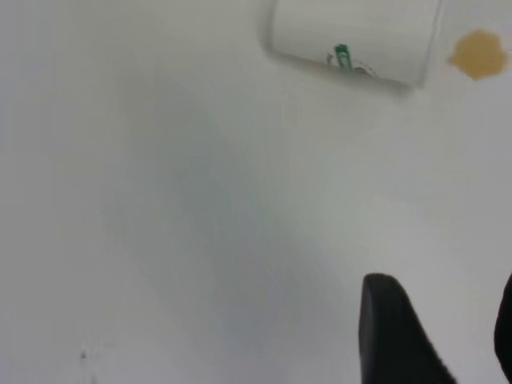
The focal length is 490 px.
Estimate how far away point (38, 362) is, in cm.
41.3
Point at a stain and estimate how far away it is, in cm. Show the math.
Position in the image: (478, 54)
Opposite edges: (468, 34), (486, 76)
Span in the image = sqrt((486 - 468)^2 + (76 - 34)^2) = 46 px
True span: about 4.1 cm
Distance = focal length * true span / span in the image = 490 * 4.1 / 46 = 43.7 cm
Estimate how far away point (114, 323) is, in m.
0.412
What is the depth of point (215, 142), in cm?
43.0
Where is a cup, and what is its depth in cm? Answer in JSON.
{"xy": [352, 40], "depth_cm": 39.6}
